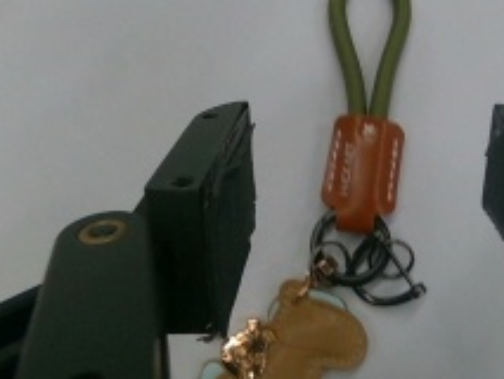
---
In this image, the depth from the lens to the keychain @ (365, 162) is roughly seventeen centimetres.
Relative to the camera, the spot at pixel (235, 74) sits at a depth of twenty centimetres.
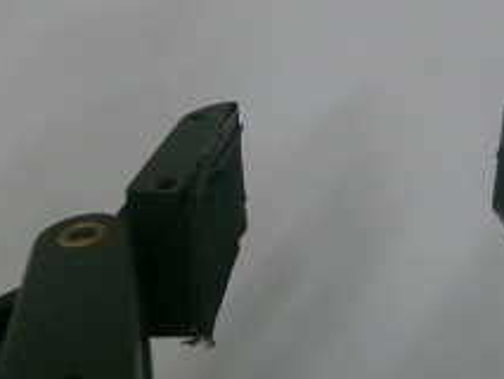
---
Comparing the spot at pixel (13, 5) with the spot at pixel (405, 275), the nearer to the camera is the spot at pixel (405, 275).
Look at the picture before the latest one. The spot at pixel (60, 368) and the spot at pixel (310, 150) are fourteen centimetres apart.
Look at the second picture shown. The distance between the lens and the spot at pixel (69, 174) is seventeen centimetres.
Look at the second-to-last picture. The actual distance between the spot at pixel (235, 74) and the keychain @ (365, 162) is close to six centimetres.
